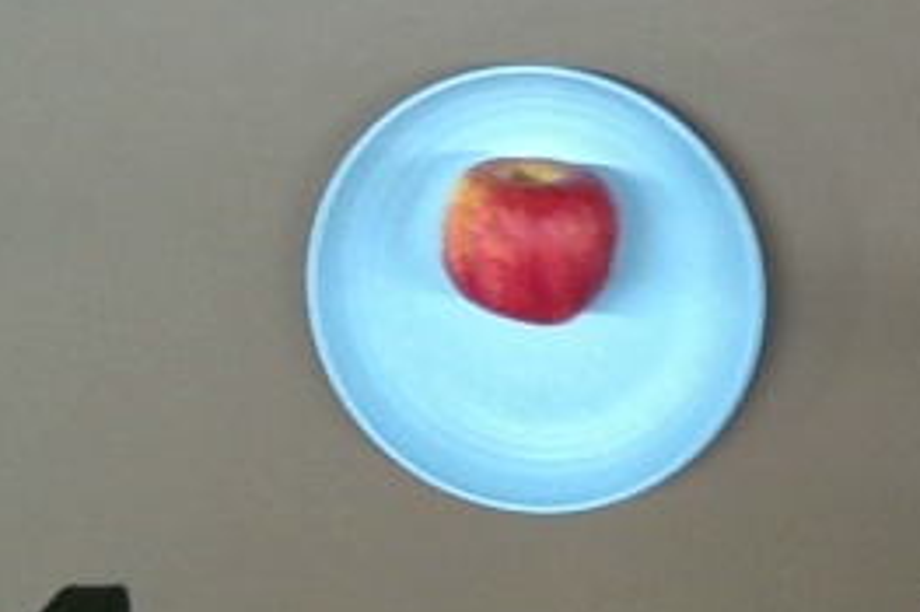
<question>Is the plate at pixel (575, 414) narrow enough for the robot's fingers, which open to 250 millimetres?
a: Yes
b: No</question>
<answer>a</answer>
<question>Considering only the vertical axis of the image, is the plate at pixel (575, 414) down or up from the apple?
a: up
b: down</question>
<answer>b</answer>
